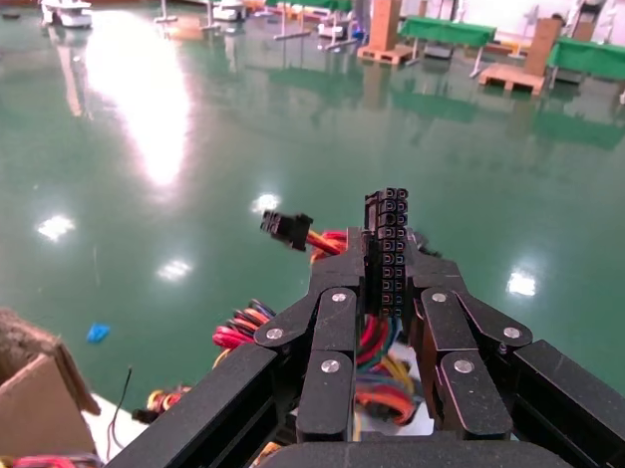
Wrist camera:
The spot at pixel (503,251) appears at a camera distance of 2.3 metres.
Looking through the camera, the spot at pixel (195,49) is about 5.2 metres away.
The spot at pixel (84,20) sits 5.6 metres from the camera.
Measured from the camera, the farther of the spot at pixel (80,392) and the spot at pixel (568,214) is the spot at pixel (568,214).
